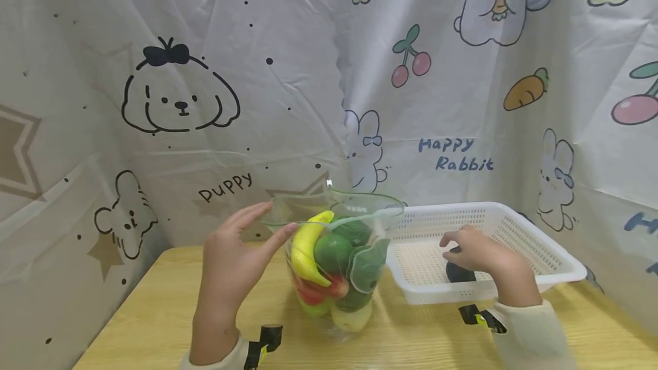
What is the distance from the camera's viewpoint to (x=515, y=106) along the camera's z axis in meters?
0.635

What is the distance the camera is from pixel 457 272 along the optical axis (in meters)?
0.539

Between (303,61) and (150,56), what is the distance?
0.288 m

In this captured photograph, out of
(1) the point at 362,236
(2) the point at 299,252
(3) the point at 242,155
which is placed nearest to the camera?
(2) the point at 299,252

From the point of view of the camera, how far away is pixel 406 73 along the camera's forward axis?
57.2 centimetres

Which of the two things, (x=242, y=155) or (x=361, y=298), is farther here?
(x=242, y=155)

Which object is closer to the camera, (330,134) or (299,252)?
(299,252)

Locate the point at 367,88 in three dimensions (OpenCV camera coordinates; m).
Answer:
(0.071, -0.236, 0.562)

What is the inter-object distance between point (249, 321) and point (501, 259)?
1.457 ft

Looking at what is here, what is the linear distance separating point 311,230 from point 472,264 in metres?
0.247

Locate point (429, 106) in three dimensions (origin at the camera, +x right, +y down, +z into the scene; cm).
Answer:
(23.3, -21.7, 63.2)

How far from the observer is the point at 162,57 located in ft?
1.604

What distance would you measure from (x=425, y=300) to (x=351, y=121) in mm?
443

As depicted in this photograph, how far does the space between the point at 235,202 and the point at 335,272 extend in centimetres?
38.4

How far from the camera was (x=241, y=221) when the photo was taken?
306 millimetres

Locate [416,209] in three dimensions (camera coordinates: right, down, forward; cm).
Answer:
(21.6, 7.1, 67.4)

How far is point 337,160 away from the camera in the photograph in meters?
0.622

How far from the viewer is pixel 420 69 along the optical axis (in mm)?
585

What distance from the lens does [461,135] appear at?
0.656 meters

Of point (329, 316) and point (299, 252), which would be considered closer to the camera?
point (299, 252)

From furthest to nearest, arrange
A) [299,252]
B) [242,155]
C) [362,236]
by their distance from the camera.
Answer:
[242,155]
[362,236]
[299,252]

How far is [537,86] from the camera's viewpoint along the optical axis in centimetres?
60.6

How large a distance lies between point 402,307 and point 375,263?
0.630ft
